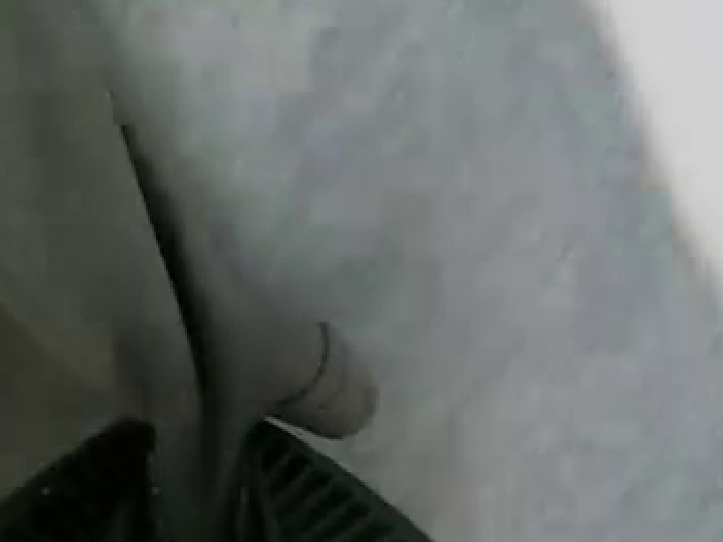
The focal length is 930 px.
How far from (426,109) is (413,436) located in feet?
0.289

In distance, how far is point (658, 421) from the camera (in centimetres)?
32.3

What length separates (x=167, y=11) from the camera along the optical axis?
20.4 cm

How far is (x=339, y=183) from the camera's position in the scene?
23.7 centimetres

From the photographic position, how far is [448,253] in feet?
0.859

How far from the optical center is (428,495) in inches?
10.36

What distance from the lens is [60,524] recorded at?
0.100 meters

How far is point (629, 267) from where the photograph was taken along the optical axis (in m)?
0.310

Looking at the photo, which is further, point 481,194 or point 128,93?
point 481,194

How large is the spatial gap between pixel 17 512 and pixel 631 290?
24.5cm

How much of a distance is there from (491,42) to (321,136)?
0.065m

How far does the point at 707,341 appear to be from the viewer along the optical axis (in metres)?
0.336

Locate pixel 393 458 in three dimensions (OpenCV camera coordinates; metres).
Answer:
(0.008, 0.050, 0.254)

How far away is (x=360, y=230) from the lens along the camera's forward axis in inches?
9.53

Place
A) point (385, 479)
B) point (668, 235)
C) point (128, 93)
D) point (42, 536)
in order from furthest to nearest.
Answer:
point (668, 235)
point (385, 479)
point (128, 93)
point (42, 536)

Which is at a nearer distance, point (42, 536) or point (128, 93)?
point (42, 536)

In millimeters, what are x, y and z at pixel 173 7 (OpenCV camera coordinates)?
(-42, -59, 205)

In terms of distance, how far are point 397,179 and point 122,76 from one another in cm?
8.2

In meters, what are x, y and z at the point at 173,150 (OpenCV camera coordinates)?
(-0.042, -0.027, 0.208)

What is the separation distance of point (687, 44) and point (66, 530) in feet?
0.884

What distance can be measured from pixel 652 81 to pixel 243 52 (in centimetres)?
15.3

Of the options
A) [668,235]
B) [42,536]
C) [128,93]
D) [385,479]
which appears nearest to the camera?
[42,536]
